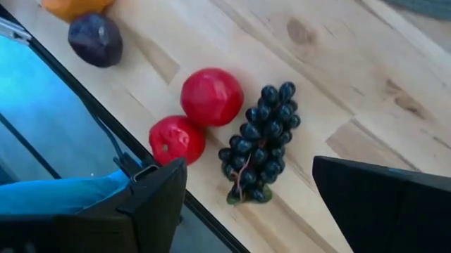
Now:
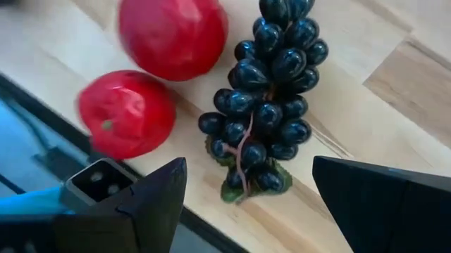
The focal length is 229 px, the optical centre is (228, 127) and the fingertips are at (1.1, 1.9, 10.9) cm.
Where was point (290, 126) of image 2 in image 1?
[272, 163]
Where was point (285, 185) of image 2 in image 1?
[266, 198]
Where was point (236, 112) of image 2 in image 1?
[241, 152]
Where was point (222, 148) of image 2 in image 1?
[230, 171]
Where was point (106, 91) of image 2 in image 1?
[168, 129]
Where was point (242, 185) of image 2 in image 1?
[239, 195]
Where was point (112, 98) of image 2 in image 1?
[171, 134]
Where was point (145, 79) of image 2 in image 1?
[190, 123]
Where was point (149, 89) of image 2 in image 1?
[192, 130]
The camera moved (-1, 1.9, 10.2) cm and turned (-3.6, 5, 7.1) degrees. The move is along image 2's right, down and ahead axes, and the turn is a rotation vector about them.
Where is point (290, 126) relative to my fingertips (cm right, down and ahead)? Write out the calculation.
Match in image 1: (272, 163)
Lens distortion: small
Corrected for the turn = (272, 163) rotated by (3.6, -5, -7.1) degrees = (255, 144)
Shift in x = 255 − 290 = -35 px
Pixels from centre = 255 − 228 = 27 px
Depth = (focal length × move right − pixels from centre × move ahead) ÷ shift = (229 × (-1) − 27 × 10.2) ÷ (-35) = (-229 − 275.4) ÷ (-35) = -504.4 ÷ (-35) = 14.4 cm
Right of the camera = (x − centre x) × depth ÷ focal length = (290 − 228) × 14.4 ÷ 229 = 3.9 cm
Down from the camera = (y − centre y) × depth ÷ focal length = (126 − 127) × 14.4 ÷ 229 = -0.1 cm
Offset = (right, down, depth) − fingertips = (3.9, -0.1, 14.4) − (1.1, 1.9, 10.9) = (2.8, -2.0, 3.5) cm
Between the fingers? no
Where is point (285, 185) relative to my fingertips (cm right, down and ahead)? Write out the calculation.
Match in image 1: (266, 198)
Lens distortion: small
Corrected for the turn = (266, 198) rotated by (3.6, -5, -7.1) degrees = (253, 178)
Shift in x = 253 − 285 = -32 px
Pixels from centre = 253 − 228 = 25 px
Depth = (focal length × move right − pixels from centre × move ahead) ÷ shift = (229 × (-1) − 25 × 10.2) ÷ (-32) = (-229 − 255) ÷ (-32) = -484 ÷ (-32) = 15.1 cm
Right of the camera = (x − centre x) × depth ÷ focal length = (285 − 228) × 15.1 ÷ 229 = 3.8 cm
Down from the camera = (y − centre y) × depth ÷ focal length = (185 − 127) × 15.1 ÷ 229 = 3.8 cm
Offset = (right, down, depth) − fingertips = (3.8, 3.8, 15.1) − (1.1, 1.9, 10.9) = (2.7, 1.9, 4.2) cm
Between the fingers? no
